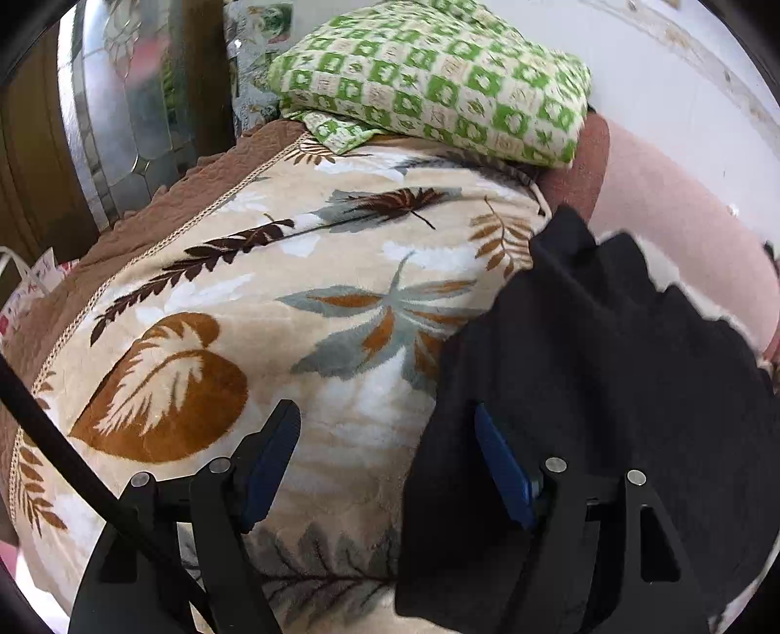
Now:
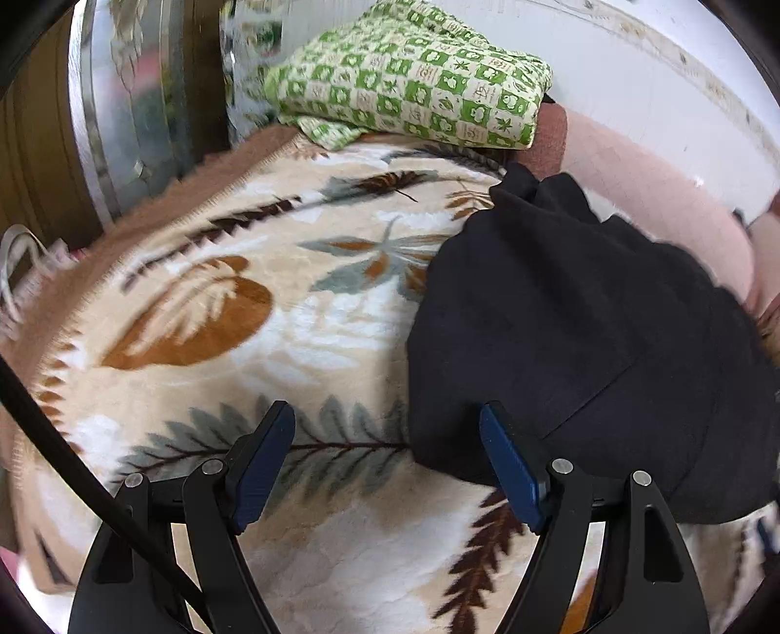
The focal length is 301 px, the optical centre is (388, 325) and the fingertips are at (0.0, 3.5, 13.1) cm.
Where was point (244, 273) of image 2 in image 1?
[213, 346]
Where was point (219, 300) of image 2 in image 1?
[182, 384]
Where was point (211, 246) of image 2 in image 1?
[186, 285]
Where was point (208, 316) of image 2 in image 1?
[171, 404]
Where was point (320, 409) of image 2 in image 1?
[300, 537]
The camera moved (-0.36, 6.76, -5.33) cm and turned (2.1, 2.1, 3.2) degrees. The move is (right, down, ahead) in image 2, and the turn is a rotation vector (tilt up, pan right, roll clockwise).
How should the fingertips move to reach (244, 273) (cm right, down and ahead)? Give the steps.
Match in image 1: (213, 346)
Lens distortion: too large to triangulate
Estimated depth: about 22.1 cm
Right of the camera: about -11.6 cm
Down from the camera: about -4.2 cm
Offset = (right, down, depth) - fingertips = (-11.6, -4.2, 22.1) - (0.0, 3.5, 13.1) = (-11.6, -7.7, 9.0) cm
If I closed now, would that point be between the fingertips? no
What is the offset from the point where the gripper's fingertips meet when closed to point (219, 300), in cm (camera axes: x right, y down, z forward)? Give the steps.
Match in image 1: (182, 384)
Lens distortion: too large to triangulate
Estimated depth: about 20.0 cm
Right of the camera: about -12.7 cm
Down from the camera: about -1.9 cm
Offset = (right, down, depth) - fingertips = (-12.7, -1.9, 20.0) - (0.0, 3.5, 13.1) = (-12.7, -5.4, 6.9) cm
If I closed now, would that point be between the fingertips? no
